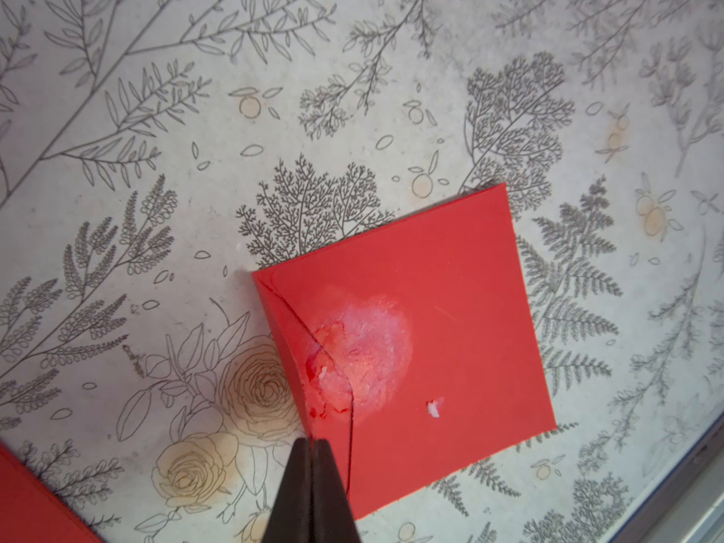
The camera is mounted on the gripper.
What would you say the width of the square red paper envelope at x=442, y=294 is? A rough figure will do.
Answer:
0.11 m
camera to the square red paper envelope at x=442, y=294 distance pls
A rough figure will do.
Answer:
0.13 m
